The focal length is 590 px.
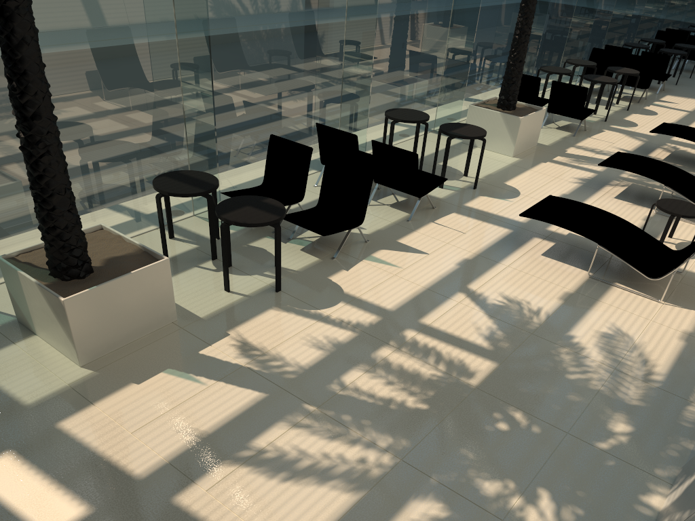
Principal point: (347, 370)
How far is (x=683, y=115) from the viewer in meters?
13.4

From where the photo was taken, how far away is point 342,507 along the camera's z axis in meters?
3.94

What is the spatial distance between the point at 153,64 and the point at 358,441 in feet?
15.0

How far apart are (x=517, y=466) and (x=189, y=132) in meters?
5.16

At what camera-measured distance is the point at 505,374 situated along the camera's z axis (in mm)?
5226

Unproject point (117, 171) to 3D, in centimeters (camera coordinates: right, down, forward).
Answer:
(-246, -212, 631)

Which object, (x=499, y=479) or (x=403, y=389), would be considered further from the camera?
(x=403, y=389)

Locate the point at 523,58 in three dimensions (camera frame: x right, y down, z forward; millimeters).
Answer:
(2904, -5145, 9757)

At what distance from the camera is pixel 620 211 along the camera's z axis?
8.47 meters

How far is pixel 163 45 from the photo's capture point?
241 inches

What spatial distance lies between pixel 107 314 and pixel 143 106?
2680 mm

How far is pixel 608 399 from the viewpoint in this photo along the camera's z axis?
5052 mm

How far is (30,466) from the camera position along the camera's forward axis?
404 cm

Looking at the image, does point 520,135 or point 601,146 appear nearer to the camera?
point 520,135

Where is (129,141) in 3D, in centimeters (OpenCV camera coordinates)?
(-231, -243, 627)

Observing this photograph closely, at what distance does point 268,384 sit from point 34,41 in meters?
2.85

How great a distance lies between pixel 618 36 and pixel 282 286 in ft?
48.6

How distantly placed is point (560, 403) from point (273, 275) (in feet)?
10.5

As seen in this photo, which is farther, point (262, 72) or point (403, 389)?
point (262, 72)

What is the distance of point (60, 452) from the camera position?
4.16 m

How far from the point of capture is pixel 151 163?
21.6ft

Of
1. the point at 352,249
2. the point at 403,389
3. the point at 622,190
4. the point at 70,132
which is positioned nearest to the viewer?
the point at 403,389

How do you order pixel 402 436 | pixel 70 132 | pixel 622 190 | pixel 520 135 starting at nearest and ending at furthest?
pixel 402 436
pixel 70 132
pixel 622 190
pixel 520 135
